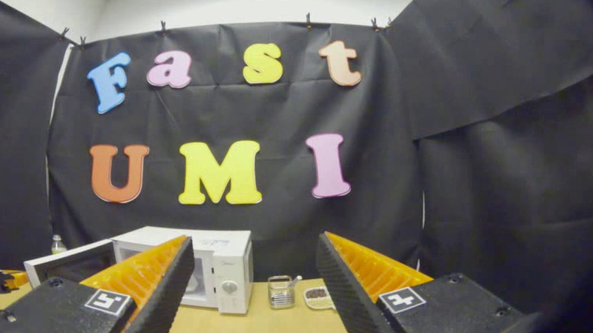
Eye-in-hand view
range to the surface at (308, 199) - 103.7 cm
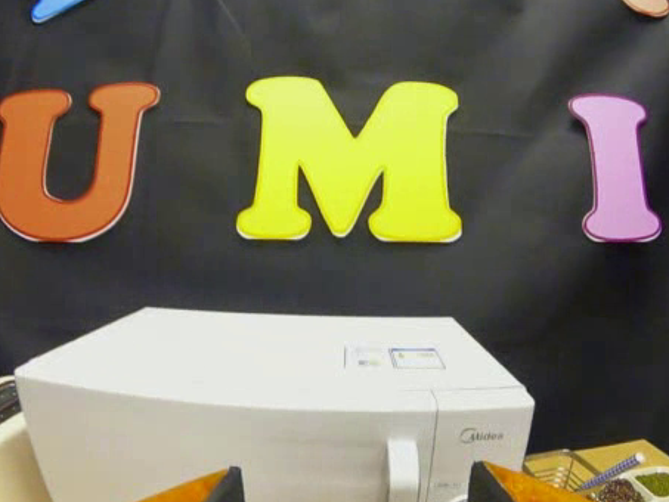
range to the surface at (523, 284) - 66.7 cm
